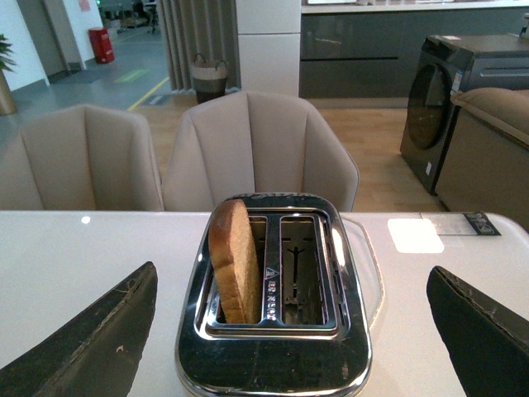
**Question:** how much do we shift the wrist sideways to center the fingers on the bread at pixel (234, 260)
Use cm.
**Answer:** Lining my fingers up with the bread at pixel (234, 260) takes a sideways move of 3.4 centimetres to the left.

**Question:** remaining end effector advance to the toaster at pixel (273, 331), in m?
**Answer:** Depth-wise, along the approach, the toaster at pixel (273, 331) lies in front of the fingers by 0.092 metres.

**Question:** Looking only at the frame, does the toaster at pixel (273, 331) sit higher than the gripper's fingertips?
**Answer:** No.

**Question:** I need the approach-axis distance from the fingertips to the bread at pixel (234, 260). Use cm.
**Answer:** Along the tool axis, the bread at pixel (234, 260) sits beyond the tool tip by 13.6 centimetres.

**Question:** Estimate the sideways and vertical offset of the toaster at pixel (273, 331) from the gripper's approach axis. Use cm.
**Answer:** The sideways and vertical offset from the gripper's axis to the toaster at pixel (273, 331) is 0.2 centimetres to the left and 14.1 centimetres down.

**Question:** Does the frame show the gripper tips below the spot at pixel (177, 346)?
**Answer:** No.

